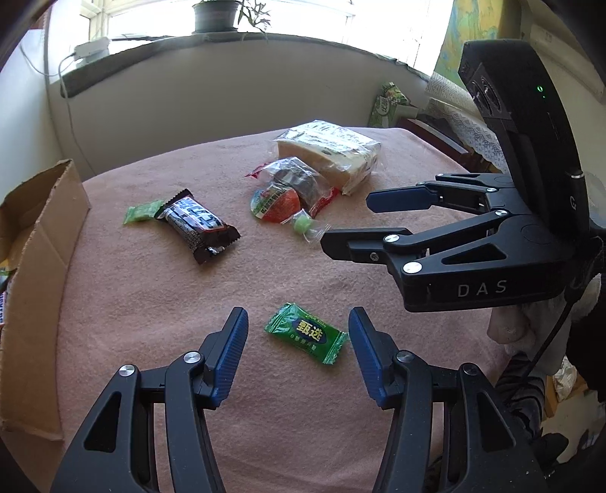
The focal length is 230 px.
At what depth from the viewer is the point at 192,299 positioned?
0.475ft

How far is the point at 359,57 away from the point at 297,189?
0.835 metres

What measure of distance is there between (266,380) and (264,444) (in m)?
0.039

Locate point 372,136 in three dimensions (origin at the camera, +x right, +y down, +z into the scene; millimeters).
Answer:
(136, -212, 375)

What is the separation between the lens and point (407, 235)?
0.342 feet

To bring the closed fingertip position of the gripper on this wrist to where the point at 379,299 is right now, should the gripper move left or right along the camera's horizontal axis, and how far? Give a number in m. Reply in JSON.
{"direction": "right", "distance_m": 0.060}

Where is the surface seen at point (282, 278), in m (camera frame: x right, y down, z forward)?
(-0.012, 0.019, 0.166)

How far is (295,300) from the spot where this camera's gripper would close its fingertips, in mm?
23

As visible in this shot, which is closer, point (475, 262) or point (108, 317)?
point (475, 262)

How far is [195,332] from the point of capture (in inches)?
5.00

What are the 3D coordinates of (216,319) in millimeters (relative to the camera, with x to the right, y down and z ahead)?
(-52, 42, 137)

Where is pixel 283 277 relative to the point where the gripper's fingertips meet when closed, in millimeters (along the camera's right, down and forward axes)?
(-11, -17, 36)

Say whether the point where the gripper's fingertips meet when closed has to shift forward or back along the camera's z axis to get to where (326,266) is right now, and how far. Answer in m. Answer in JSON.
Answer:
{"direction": "forward", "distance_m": 0.047}

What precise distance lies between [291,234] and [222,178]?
108mm

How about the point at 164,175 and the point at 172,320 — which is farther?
the point at 164,175

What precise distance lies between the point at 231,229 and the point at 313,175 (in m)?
0.095

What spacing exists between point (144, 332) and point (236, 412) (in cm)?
7.8

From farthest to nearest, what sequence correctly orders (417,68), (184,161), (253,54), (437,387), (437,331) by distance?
(417,68)
(253,54)
(184,161)
(437,331)
(437,387)

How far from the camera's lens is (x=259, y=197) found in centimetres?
20.5

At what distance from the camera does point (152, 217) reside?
179 mm

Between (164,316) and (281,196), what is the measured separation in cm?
13.5

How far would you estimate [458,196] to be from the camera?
0.132 meters

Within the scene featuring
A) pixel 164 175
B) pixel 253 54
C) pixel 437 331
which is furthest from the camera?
pixel 253 54

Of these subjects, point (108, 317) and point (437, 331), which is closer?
point (108, 317)

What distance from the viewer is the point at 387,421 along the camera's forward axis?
105 millimetres

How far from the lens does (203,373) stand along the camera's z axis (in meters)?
0.070

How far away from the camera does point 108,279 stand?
139 millimetres
